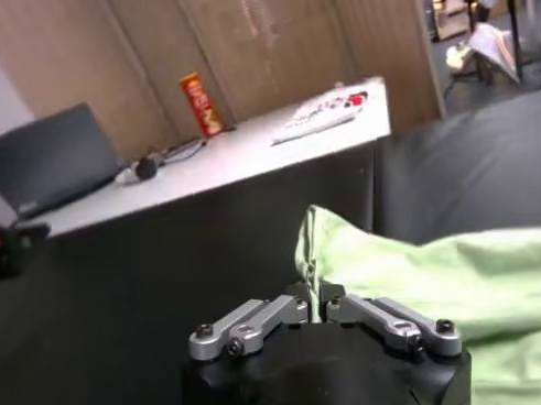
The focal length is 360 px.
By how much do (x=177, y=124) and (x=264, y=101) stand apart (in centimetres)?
52.1

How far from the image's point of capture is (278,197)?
0.545m

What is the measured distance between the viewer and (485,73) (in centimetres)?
293.1

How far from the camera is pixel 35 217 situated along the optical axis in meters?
1.192

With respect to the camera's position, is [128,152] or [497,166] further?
[128,152]

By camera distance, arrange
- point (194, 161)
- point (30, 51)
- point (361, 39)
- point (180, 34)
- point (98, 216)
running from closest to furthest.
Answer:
1. point (98, 216)
2. point (194, 161)
3. point (361, 39)
4. point (180, 34)
5. point (30, 51)

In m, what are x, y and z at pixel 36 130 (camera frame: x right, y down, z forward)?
(-0.687, -0.213, 1.120)

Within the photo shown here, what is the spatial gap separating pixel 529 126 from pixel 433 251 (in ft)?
0.896

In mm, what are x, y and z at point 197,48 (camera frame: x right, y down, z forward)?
(-254, -542, 1300)

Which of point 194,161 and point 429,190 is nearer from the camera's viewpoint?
point 429,190

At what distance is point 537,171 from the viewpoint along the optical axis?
0.335m

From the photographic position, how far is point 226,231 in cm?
51.6

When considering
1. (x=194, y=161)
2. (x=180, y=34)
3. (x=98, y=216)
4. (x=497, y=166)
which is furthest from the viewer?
(x=180, y=34)

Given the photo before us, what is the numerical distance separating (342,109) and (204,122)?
0.585 m

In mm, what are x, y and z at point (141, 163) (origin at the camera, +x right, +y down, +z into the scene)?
(-363, -111, 1058)

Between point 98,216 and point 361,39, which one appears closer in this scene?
point 98,216

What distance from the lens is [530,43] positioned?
268.9cm

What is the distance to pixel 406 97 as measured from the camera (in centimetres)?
104.6

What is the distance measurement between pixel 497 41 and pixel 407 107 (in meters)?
2.334

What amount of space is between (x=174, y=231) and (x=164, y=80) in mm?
1197

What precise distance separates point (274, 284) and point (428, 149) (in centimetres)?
28.5

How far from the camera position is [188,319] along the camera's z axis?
1.204 ft

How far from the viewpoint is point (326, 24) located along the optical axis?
50.22 inches
